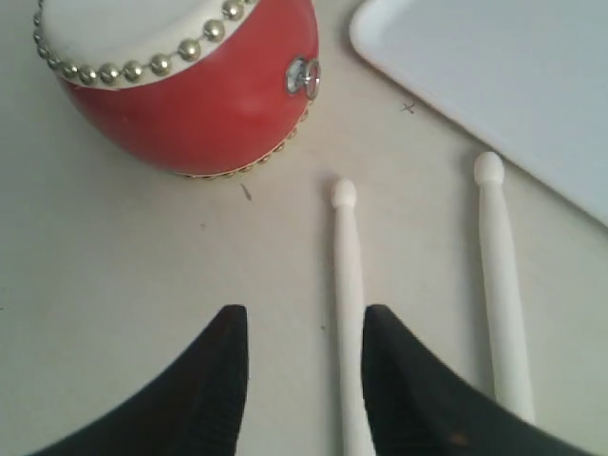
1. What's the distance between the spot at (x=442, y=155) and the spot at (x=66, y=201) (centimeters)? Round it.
25 centimeters.
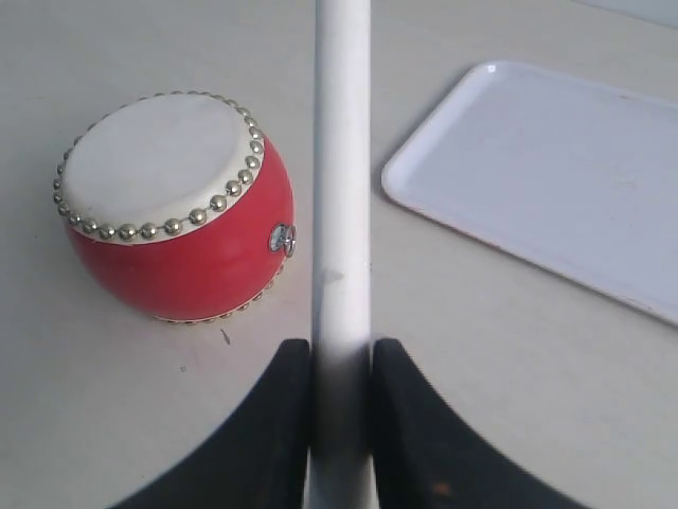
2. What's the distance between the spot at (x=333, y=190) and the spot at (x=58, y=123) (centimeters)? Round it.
53 centimeters.
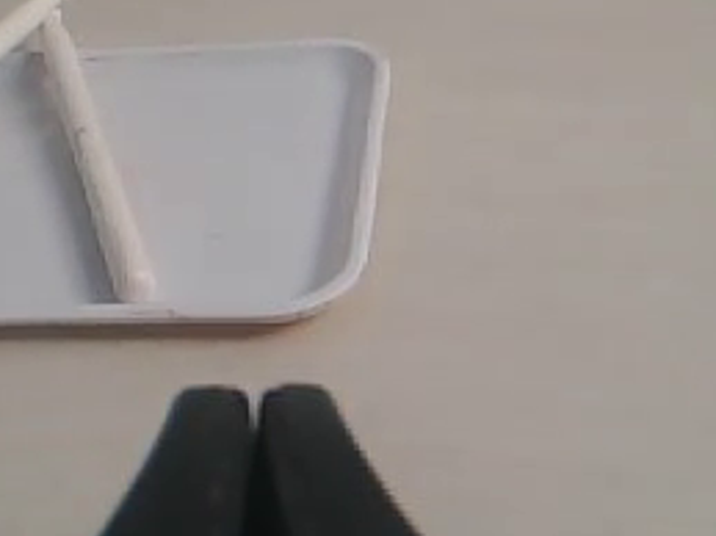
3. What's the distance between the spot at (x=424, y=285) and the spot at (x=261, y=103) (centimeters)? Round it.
15 centimeters.
